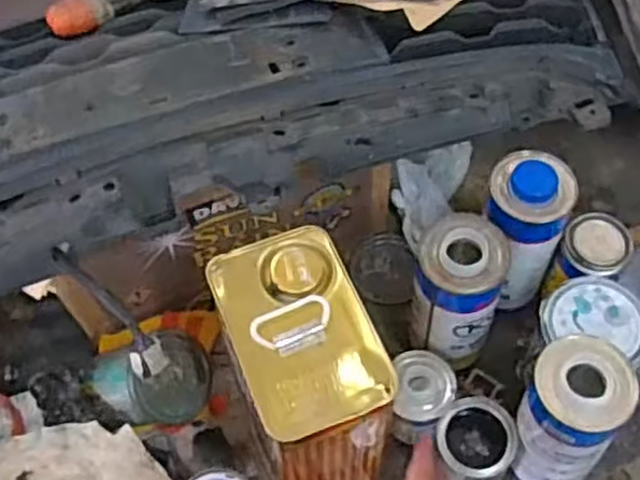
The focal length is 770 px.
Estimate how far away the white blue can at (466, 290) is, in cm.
74.8
